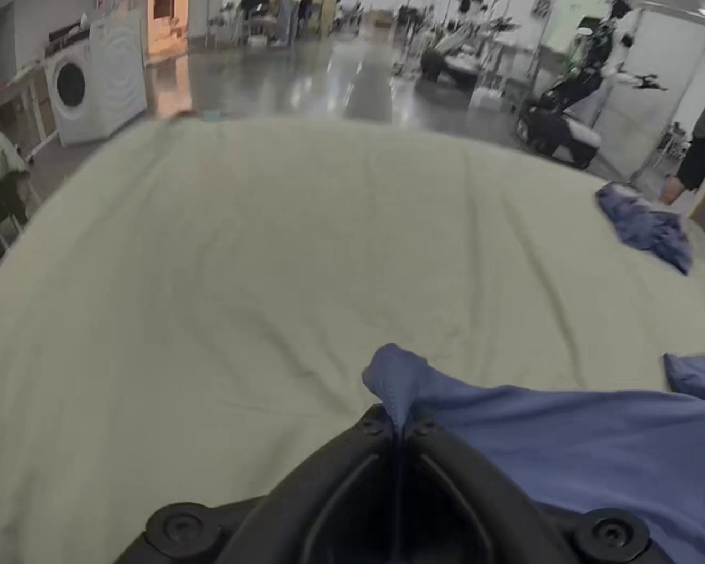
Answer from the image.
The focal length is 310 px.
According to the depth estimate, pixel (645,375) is 0.25 m from the camera.
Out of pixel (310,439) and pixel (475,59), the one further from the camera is pixel (475,59).
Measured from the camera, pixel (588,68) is 1.45 m away.
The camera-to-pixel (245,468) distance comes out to 0.20 m.
